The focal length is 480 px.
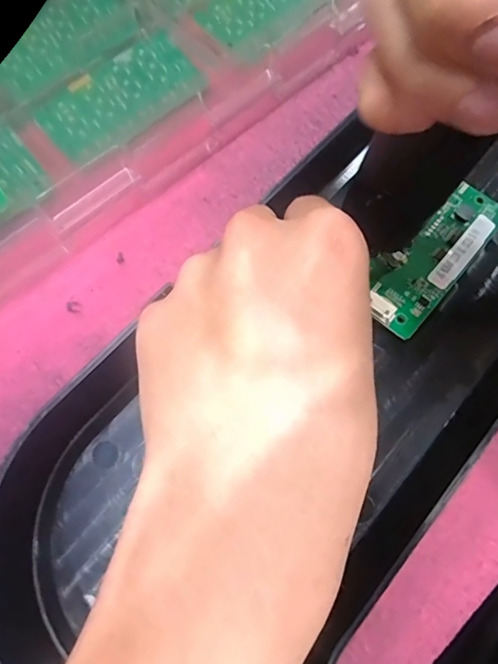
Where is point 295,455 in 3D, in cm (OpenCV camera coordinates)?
(1.1, 2.9, 11.2)

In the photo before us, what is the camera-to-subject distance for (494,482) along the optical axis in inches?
8.29

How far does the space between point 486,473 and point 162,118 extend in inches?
9.84

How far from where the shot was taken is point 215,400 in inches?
4.63

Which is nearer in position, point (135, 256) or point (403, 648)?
point (403, 648)

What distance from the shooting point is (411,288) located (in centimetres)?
23.1

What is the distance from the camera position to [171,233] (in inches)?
9.98

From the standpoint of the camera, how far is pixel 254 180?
0.872 feet

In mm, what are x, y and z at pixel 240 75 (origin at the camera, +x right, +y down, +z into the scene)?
(-5, -155, 286)

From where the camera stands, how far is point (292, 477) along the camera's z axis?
110 millimetres

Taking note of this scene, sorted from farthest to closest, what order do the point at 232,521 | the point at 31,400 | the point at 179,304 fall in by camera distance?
the point at 31,400 → the point at 179,304 → the point at 232,521

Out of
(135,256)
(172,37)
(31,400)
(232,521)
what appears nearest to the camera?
(232,521)

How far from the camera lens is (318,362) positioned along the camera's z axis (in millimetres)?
120

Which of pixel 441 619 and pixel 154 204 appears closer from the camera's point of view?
pixel 441 619

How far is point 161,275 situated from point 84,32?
17.5 cm

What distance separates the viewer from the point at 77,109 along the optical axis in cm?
27.1

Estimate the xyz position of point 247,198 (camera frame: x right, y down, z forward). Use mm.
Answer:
(-1, -73, 261)

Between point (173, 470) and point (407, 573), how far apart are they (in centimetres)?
13.5

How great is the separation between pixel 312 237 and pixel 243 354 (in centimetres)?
3.8

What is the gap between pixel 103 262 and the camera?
24.6cm

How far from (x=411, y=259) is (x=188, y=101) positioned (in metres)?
0.158

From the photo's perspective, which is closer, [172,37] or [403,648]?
[403,648]

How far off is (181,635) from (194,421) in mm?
47
